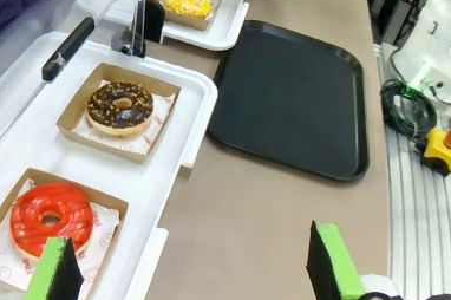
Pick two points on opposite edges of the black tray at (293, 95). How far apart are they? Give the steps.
Actual span ≈ 27.0 cm
Edge pixels: (214, 74), (365, 124)
Span in the image = √((365 − 214)² + (124 − 74)²) = 159 px
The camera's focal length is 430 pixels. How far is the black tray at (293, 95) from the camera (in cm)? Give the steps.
Distance from the camera = focal length × actual span ÷ span in the image = 430 × 27.0 ÷ 159 = 73.0 cm
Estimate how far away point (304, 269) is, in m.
0.482
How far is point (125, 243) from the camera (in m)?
0.468
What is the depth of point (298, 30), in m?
0.855
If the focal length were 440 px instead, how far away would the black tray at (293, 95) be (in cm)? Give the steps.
Distance from the camera = focal length × actual span ÷ span in the image = 440 × 27.0 ÷ 159 = 74.7 cm
